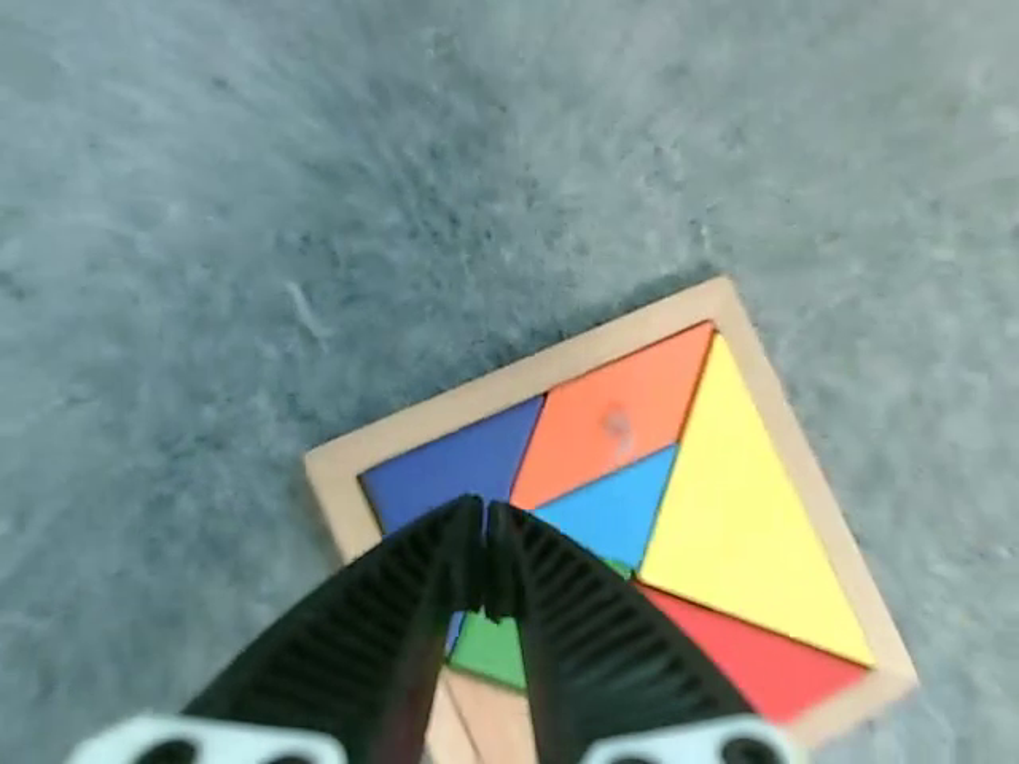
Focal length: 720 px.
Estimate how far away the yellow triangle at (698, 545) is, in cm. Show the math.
Physical span: about 4.8 cm
Opposite edges: (638, 574), (798, 498)
Span in pixels = sqrt((798 - 638)^2 + (574 - 498)^2) = 177 px
Distance from the camera = focal length * physical span / span in pixels = 720 * 4.8 / 177 = 19.5 cm
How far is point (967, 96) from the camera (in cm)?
23.0
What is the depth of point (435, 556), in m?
0.11
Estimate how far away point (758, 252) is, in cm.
20.8
